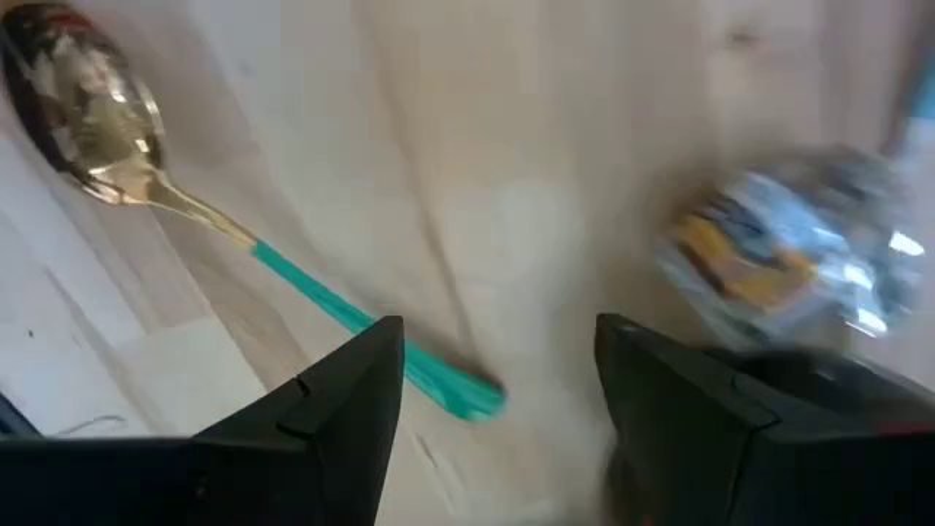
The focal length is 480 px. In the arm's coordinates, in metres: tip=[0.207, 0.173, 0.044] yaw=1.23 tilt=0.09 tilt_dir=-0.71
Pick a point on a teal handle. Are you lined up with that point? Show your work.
Teal handle: at (314, 291)
Going straight down, the gripper lands at: (501, 239)
Error right in the image ≈ -0.065 m
Error up in the image ≈ -0.019 m
Image right, in the arm's axes = (cos(yaw), sin(yaw)) = (cos(1.23), sin(1.23)) = (0.334, 0.942)
Image up, in the arm's axes = (-sin(yaw), cos(yaw)) = (-0.942, 0.334)
Move = error right · image right + error up · image up = -0.065 · (0.334, 0.942) + (-0.019) · (-0.942, 0.334) = (-0.004, -0.068) m
Goal = tip + move = (0.207, 0.173) + (-0.004, -0.068) = (0.203, 0.105) m
Distance to move = √((-0.004)² + (-0.068)²) = 0.068 m
Lined up (within 0.02 m)? 0.068 ≥ 0.02, so no
